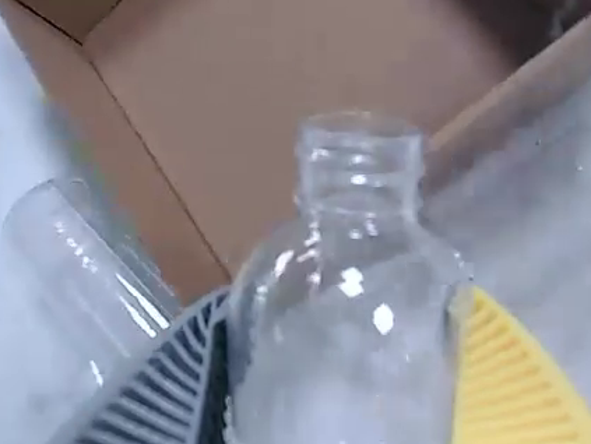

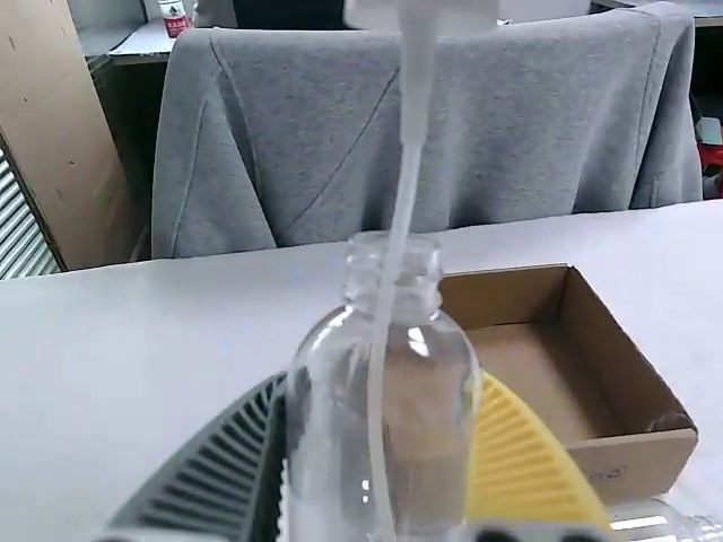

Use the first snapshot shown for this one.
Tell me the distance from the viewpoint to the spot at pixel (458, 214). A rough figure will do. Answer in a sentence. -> I'd estimate 23 cm.
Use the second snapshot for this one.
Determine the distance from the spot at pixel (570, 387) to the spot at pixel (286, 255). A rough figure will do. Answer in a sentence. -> It's about 29 cm.
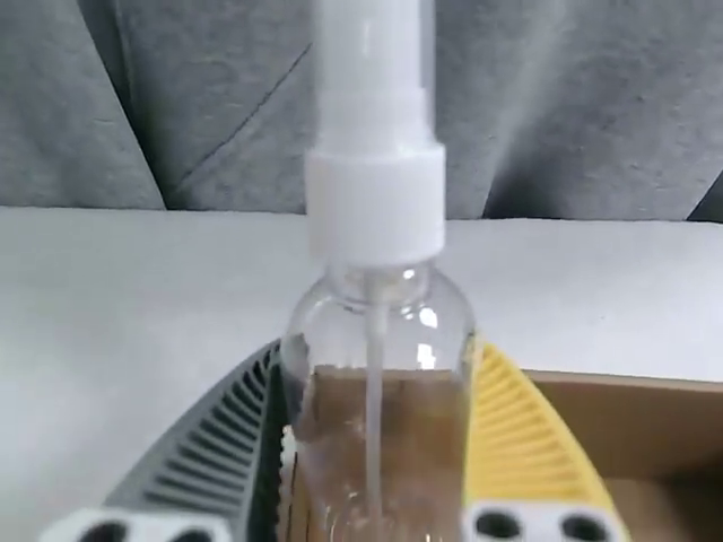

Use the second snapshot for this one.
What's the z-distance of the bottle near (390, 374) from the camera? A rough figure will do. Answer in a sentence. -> The depth is 10 cm.
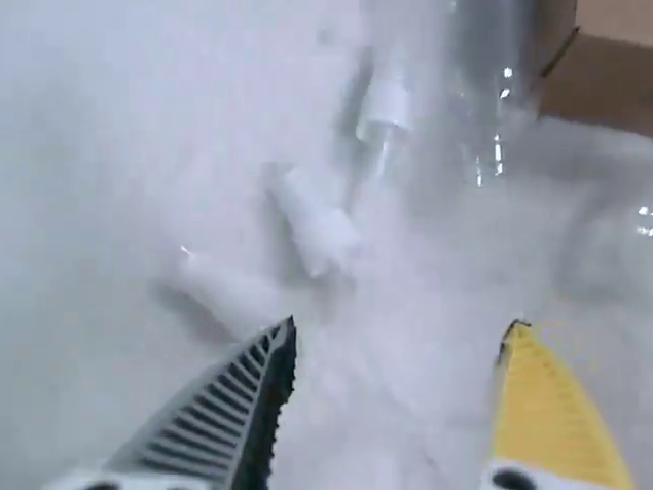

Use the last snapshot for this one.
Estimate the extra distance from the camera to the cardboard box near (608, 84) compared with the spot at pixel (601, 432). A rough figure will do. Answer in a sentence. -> It's 9 cm farther away.
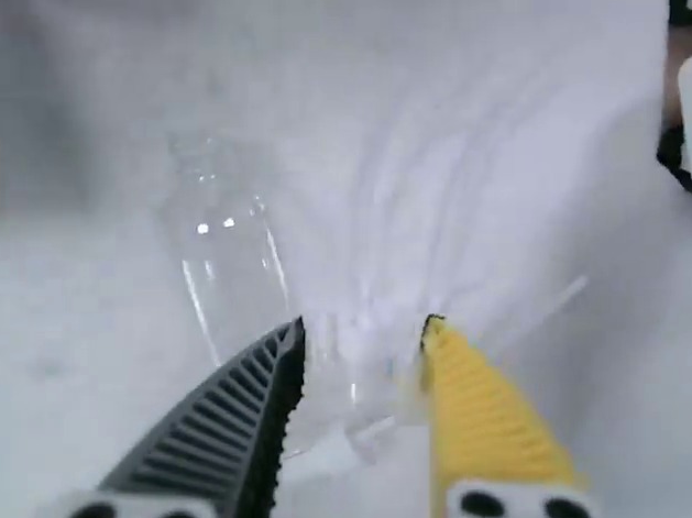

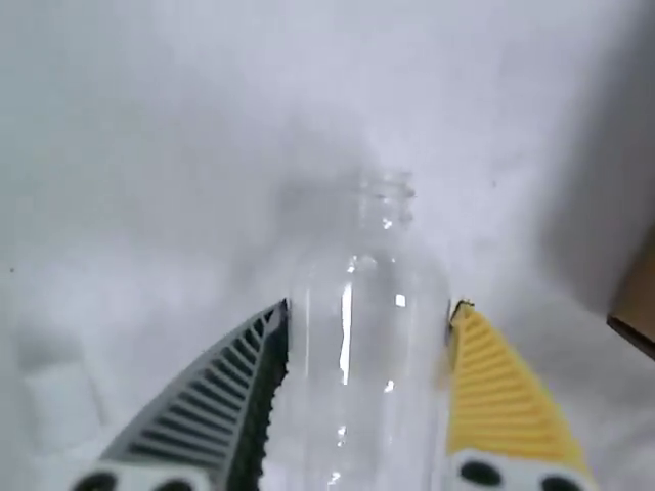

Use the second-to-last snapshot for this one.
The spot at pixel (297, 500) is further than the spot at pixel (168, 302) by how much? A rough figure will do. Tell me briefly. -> Looks like 4 cm.
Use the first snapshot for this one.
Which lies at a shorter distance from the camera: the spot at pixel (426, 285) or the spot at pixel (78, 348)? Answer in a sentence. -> The nearer one is the spot at pixel (426, 285).
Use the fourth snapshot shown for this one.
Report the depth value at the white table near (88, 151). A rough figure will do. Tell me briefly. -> Around 20 cm.
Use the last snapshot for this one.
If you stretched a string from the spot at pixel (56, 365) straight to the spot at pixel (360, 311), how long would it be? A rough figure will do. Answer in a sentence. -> It comes to 10 cm.
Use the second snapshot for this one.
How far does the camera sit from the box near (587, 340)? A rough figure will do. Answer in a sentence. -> The box near (587, 340) sits about 40 cm away.
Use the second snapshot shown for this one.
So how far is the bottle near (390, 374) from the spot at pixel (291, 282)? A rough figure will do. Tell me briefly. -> Looks like 39 cm.
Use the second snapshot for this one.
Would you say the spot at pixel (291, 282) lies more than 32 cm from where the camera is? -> Yes
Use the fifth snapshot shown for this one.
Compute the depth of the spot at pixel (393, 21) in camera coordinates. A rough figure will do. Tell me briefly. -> Maybe 17 cm.
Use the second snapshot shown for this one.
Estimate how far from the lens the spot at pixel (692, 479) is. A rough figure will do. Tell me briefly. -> Estimated at 32 cm.
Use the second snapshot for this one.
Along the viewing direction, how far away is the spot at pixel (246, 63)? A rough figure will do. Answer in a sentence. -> It's roughly 48 cm from the lens.
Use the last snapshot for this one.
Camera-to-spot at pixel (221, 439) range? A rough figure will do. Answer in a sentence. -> I'd say 8 cm.
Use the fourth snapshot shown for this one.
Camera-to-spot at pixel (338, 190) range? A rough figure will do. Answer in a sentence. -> It's 20 cm away.
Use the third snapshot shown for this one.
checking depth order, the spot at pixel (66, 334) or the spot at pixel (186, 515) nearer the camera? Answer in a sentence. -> Pretty sure it's the spot at pixel (186, 515).
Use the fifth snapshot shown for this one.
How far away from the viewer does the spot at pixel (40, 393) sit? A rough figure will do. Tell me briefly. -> Somewhere near 21 cm.
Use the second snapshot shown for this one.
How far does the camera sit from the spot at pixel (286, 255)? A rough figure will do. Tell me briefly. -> Depth: 53 cm.
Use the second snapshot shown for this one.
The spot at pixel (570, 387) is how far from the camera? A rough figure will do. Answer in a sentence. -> The spot at pixel (570, 387) sits about 39 cm away.
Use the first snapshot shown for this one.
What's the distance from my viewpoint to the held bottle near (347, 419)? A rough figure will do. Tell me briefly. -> About 10 cm.
